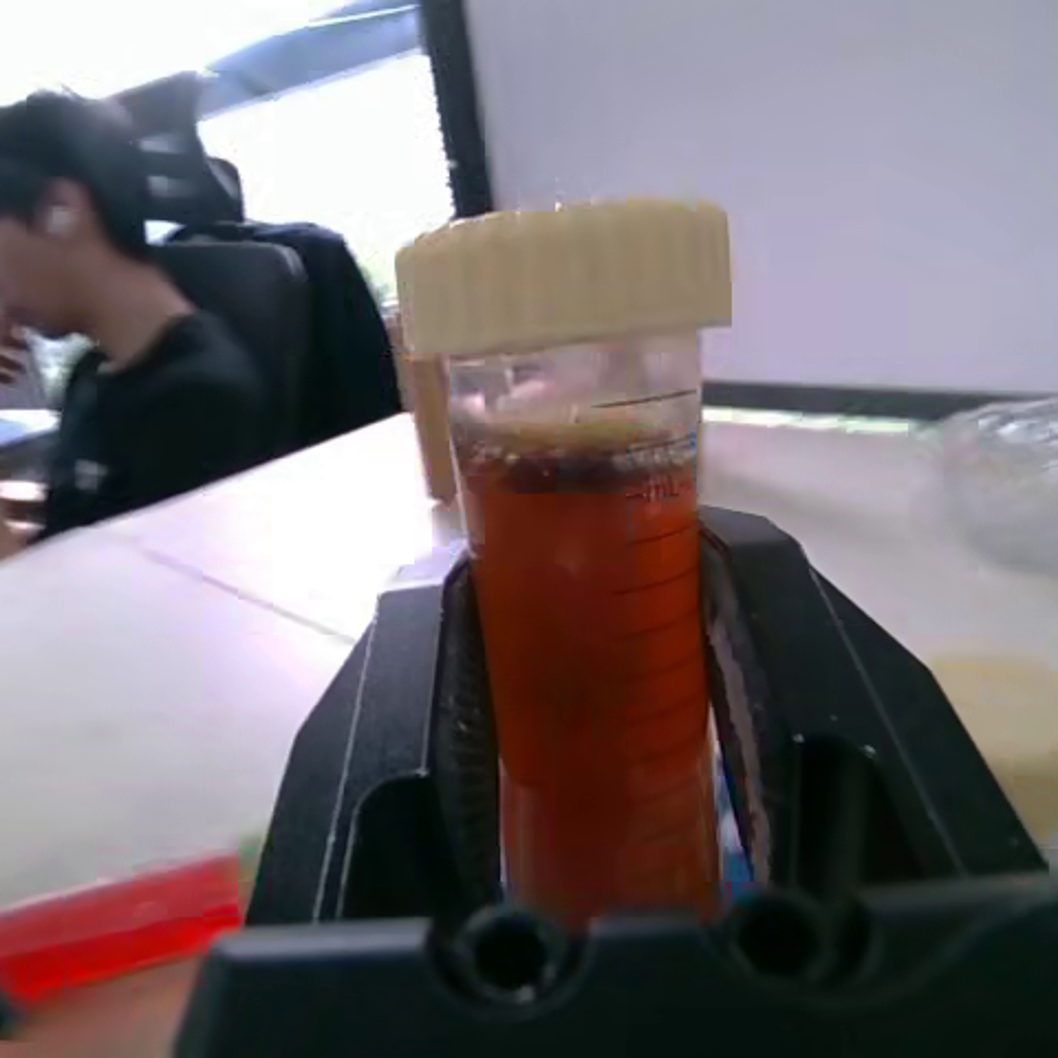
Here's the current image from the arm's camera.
From the image, estimate how long the cream cap near column 640, row 265 really is. No need to be exact.
~3 centimetres.
Can I get the width of the cream cap near column 640, row 265? No need to be exact.
~1 centimetre.
